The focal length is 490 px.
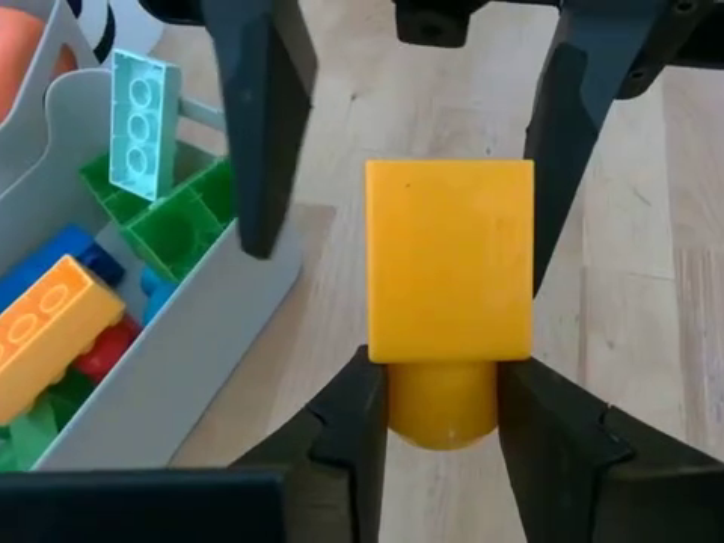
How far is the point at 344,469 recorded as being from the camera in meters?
0.059

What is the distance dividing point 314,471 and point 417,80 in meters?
0.328

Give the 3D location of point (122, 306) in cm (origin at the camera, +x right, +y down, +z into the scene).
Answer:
(-10.2, 1.5, 21.3)

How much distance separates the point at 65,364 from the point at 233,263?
81mm

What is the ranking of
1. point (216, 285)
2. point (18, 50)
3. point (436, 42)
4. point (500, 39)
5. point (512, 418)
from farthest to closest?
point (500, 39) > point (18, 50) > point (216, 285) > point (436, 42) > point (512, 418)

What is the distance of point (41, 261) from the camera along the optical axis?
253mm

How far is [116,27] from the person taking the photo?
1.168 ft

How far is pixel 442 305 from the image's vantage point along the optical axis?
0.093 m

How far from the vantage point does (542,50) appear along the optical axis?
34.3 centimetres

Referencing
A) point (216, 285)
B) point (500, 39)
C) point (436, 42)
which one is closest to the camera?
point (436, 42)

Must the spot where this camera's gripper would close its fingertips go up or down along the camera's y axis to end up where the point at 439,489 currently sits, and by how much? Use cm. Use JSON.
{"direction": "down", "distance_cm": 7.6}

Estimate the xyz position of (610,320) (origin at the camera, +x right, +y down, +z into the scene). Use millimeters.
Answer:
(125, 25, 239)

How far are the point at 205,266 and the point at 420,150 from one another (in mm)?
172

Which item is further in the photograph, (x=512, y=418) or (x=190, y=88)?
(x=190, y=88)

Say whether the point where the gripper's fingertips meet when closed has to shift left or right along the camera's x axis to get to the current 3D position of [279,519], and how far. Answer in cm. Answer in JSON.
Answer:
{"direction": "left", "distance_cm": 2.3}

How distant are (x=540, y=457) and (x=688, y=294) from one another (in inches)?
8.54

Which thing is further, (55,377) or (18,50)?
(18,50)

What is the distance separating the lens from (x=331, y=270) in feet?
0.896

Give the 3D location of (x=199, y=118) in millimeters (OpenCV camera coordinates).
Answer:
(-76, -72, 235)

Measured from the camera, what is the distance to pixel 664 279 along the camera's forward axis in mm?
246

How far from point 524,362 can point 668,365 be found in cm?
17.9

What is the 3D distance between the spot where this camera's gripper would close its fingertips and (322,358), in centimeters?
14.6

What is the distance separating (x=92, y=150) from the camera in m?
0.271

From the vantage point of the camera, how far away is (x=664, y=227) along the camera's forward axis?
26.1 centimetres

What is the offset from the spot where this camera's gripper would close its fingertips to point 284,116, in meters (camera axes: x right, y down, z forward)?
(-0.036, -0.059, 0.016)

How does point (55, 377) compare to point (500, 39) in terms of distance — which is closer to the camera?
point (55, 377)

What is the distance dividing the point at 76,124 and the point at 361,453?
0.263 meters
